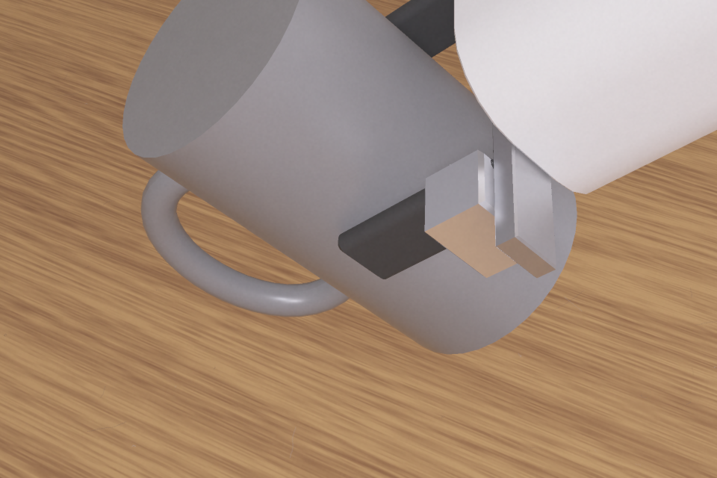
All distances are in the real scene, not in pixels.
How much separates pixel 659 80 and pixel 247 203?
0.333 feet

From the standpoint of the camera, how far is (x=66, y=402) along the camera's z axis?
72.9 centimetres

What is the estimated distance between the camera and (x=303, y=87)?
0.925 ft

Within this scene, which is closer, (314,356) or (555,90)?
(555,90)

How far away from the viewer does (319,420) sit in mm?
717

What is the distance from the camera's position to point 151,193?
336 mm

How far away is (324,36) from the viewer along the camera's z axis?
0.284 m

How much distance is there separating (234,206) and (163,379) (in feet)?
1.501

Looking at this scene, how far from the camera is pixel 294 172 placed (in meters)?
0.291

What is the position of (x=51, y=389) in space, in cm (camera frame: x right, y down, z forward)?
(-18.2, 8.9, 73.7)

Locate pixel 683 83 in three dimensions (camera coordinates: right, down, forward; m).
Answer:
(0.068, -0.032, 0.259)

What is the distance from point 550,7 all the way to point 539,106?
0.021m

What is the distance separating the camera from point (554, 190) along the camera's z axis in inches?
13.32

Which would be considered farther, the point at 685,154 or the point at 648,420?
the point at 685,154

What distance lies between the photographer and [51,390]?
2.417 feet

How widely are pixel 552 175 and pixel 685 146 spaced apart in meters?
0.689

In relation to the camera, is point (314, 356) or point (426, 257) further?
point (314, 356)

